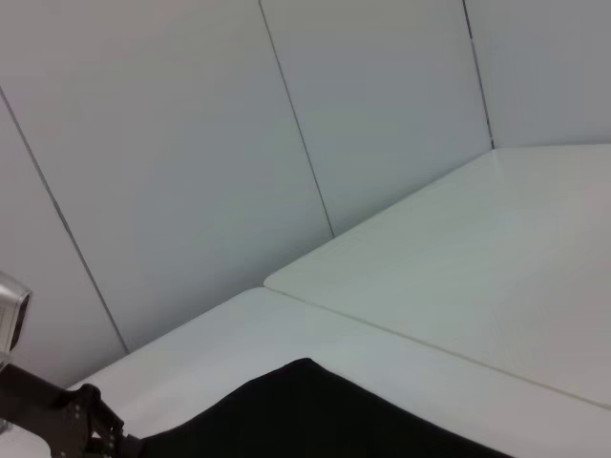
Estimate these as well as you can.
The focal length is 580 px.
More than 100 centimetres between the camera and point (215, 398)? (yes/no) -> no
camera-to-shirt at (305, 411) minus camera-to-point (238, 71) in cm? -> -34.2 centimetres
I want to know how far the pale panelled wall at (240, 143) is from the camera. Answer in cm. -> 91.0 centimetres
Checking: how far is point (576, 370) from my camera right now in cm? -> 48.6 centimetres
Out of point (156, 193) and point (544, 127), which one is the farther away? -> point (544, 127)
